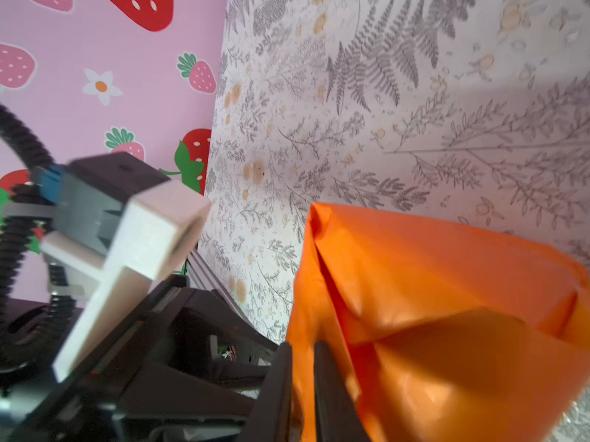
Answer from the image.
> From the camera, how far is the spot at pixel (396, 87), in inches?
I'd estimate 9 in.
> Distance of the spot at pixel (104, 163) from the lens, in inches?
Depth: 4 in.
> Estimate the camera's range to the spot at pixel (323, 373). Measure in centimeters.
The camera is 8 cm from the spot at pixel (323, 373).
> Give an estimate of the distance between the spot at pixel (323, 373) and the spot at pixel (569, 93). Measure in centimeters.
Around 20 cm, point to point.
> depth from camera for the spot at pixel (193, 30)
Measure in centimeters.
About 57 cm from the camera.
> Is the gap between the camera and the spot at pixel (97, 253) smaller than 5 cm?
nope
